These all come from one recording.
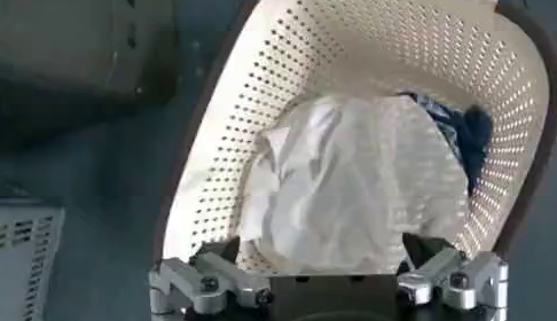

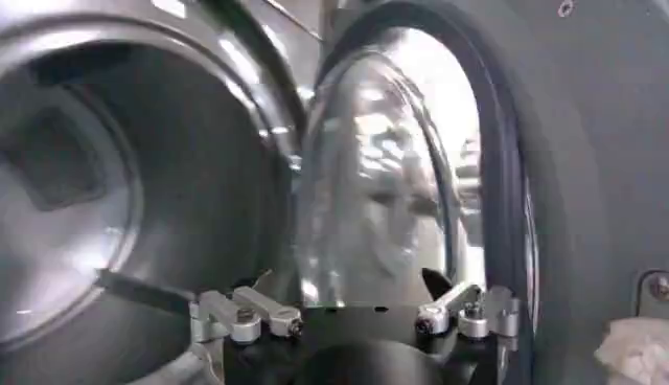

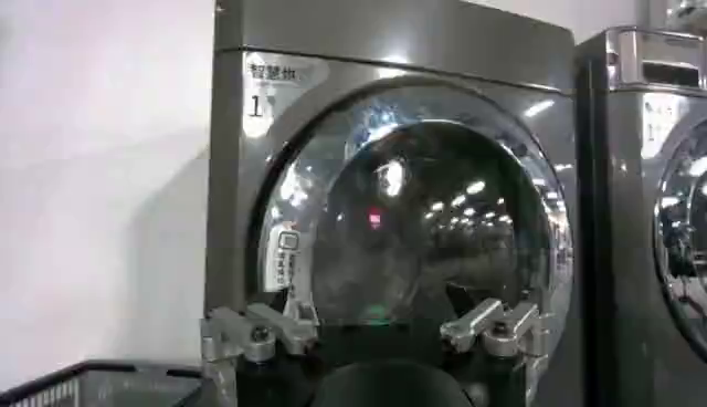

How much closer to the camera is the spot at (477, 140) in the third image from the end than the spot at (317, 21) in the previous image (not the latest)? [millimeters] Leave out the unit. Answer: 224
